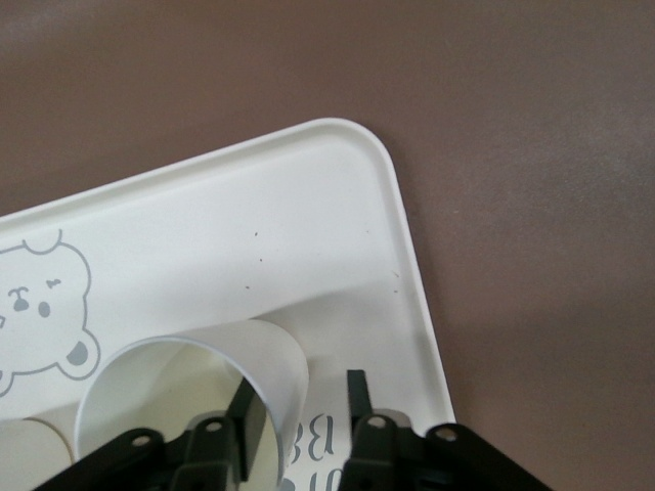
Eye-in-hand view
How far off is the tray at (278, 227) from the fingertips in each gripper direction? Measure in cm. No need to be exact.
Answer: Head 2 cm to the left, 6 cm up and 6 cm forward.
